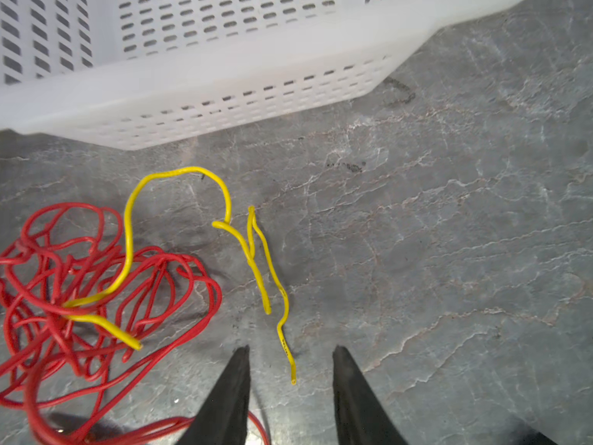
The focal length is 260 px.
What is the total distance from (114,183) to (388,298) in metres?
0.20

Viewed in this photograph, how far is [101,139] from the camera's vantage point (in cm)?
14.5

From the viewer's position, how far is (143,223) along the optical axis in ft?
0.59

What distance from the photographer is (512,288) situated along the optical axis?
0.574 ft

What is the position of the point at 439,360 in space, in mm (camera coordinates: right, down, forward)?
(90, 81, 168)

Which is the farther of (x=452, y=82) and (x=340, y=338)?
(x=452, y=82)

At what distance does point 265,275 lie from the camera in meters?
0.17

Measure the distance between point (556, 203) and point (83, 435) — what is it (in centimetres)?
32.8

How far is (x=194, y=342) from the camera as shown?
168 millimetres

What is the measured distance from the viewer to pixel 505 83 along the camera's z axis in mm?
197

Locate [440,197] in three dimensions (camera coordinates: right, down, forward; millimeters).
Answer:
(101, -17, 184)

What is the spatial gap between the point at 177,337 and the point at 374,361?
0.417 ft

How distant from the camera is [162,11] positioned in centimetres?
19.7

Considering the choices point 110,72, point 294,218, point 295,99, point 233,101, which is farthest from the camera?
point 294,218

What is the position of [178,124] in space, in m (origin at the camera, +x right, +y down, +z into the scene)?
(-0.068, -0.054, 0.147)

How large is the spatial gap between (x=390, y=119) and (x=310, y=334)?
0.503ft

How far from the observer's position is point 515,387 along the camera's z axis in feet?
0.55

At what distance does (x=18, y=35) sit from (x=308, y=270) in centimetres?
20.6

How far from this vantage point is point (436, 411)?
164mm

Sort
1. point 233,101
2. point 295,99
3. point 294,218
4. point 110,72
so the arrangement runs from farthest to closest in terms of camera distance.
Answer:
point 294,218 → point 295,99 → point 233,101 → point 110,72

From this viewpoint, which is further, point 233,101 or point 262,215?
point 262,215

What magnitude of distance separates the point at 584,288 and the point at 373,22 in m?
0.21

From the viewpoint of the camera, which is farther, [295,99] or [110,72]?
[295,99]
